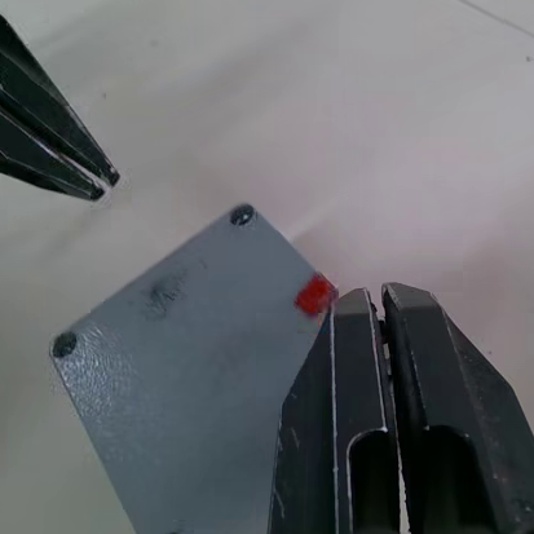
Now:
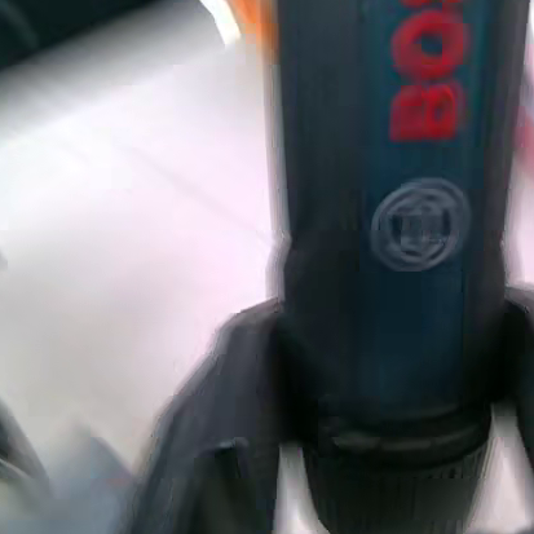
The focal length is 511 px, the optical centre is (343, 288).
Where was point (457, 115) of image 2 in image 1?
moved
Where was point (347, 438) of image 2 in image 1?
moved
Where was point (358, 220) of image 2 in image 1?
moved
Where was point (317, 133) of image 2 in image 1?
moved
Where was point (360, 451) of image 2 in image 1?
moved
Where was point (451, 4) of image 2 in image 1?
moved
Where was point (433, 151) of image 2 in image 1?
moved
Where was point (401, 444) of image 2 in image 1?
moved
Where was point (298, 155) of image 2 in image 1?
moved
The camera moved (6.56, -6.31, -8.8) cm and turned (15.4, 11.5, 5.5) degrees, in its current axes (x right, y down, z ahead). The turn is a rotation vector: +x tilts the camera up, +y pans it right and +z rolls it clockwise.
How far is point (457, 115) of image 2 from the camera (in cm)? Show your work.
Match in image 1: it moved, so can't triangulate
Depth by eye ~ 6.1 cm
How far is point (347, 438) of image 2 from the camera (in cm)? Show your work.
Match in image 1: it moved, so can't triangulate
Depth by eye ~ 7.7 cm
